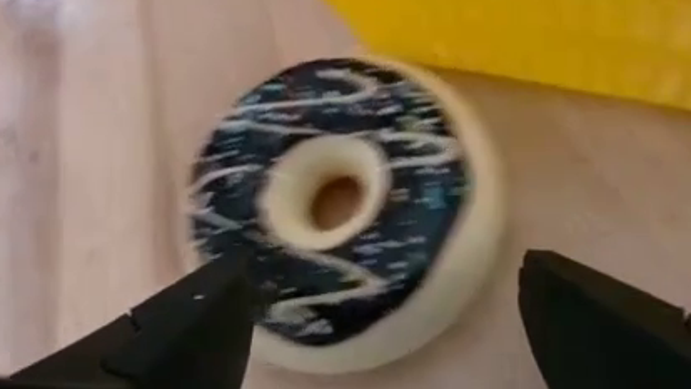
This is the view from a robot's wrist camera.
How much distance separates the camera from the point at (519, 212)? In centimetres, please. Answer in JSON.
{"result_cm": 13.6}
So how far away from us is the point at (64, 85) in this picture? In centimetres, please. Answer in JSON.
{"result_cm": 21.9}
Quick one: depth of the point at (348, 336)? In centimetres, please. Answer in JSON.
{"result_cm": 11.5}
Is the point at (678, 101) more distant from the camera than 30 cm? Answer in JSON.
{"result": false}
